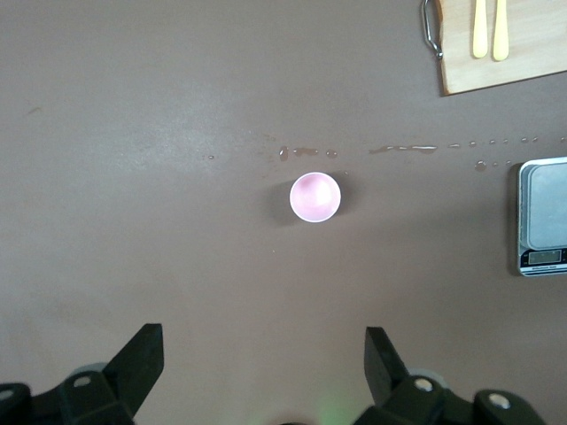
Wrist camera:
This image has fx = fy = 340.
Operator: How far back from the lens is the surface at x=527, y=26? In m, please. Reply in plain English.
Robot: The estimated depth of the surface at x=527, y=26 from the camera is 0.535 meters.
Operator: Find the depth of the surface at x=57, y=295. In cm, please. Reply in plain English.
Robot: In this image, the depth of the surface at x=57, y=295 is roughly 65.6 centimeters.
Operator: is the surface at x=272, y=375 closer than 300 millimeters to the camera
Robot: no
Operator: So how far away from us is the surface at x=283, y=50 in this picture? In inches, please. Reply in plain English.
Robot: Relative to the camera, the surface at x=283, y=50 sits at a depth of 22.3 inches.
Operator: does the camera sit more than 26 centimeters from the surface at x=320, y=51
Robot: yes
